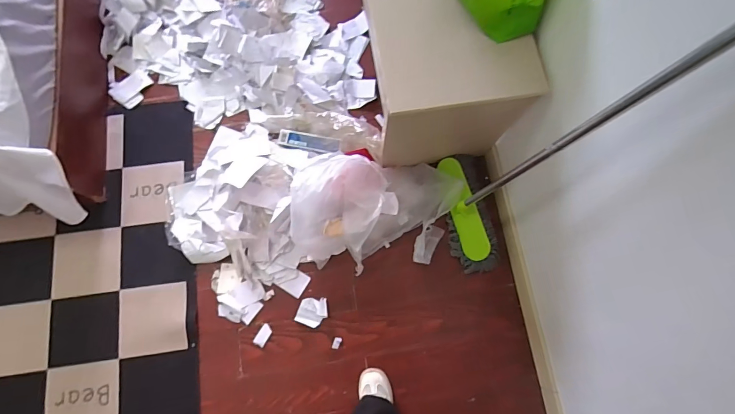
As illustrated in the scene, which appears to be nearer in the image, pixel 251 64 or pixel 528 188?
pixel 528 188

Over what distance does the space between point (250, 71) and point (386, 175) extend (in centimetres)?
66.6

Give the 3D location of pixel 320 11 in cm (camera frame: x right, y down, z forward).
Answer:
(-19.2, -79.1, 149.3)

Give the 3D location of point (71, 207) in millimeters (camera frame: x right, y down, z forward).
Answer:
(-956, 2, 1186)

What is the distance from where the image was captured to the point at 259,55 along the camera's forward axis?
54.61 inches

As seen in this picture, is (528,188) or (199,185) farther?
(199,185)

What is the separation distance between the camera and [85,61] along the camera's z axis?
1.338 meters

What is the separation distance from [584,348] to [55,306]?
1.644m

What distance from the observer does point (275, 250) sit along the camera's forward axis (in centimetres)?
125.4

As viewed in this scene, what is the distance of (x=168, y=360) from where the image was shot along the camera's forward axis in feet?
3.963

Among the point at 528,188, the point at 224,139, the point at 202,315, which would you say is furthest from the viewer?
the point at 224,139

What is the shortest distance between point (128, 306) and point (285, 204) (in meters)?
0.631

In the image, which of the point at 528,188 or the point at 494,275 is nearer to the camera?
the point at 528,188

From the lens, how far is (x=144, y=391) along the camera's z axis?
1185 mm

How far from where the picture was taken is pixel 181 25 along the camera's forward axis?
143.3cm

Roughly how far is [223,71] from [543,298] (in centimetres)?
136.7

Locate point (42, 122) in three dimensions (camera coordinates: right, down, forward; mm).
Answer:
(-939, -245, 1061)

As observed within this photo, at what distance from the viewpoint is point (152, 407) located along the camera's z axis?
117.8 cm

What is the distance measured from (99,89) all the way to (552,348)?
179.0 centimetres

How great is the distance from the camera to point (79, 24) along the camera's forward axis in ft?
4.352

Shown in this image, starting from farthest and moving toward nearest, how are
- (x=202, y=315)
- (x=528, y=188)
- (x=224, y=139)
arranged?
(x=224, y=139)
(x=202, y=315)
(x=528, y=188)

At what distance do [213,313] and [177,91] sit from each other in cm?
84.0

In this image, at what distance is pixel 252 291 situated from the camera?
48.77 inches
